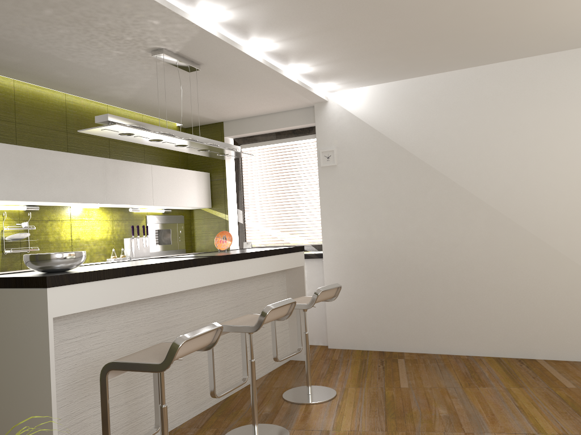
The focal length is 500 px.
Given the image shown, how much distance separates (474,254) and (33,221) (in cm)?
400

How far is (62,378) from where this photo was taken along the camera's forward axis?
8.58 feet

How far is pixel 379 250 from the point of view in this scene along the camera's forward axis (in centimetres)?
518

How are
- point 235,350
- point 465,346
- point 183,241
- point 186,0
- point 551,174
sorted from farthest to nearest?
1. point 183,241
2. point 465,346
3. point 551,174
4. point 235,350
5. point 186,0

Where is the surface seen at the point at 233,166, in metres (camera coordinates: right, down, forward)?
(-0.71, -0.64, 6.29)

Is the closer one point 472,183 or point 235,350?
point 235,350

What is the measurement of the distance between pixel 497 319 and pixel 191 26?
145 inches

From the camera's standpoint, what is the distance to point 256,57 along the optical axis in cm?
401

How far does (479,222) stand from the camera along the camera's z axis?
4.77m

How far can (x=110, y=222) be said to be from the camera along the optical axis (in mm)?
5132

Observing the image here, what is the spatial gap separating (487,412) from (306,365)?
132cm

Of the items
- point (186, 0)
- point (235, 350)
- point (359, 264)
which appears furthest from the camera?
point (359, 264)

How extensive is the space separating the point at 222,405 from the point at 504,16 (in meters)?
3.54

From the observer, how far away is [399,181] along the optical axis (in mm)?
5099

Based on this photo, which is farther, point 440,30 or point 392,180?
point 392,180

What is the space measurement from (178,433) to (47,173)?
7.58ft

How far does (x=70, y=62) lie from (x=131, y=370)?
2659 mm

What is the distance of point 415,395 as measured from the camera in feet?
12.4

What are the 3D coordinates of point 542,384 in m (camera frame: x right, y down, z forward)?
(1.94, 1.28, 3.86)

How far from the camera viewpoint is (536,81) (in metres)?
4.57

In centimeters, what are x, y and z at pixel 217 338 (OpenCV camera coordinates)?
(-37, 61, 250)

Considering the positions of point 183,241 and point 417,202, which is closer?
point 417,202

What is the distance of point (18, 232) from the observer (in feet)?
13.8
